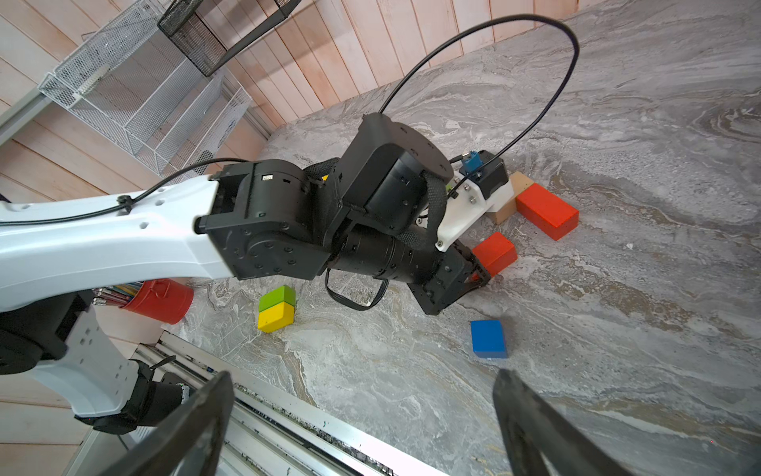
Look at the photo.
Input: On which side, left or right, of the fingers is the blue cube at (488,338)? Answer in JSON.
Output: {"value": "right"}
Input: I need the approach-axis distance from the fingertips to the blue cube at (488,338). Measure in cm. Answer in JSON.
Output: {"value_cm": 14.1}
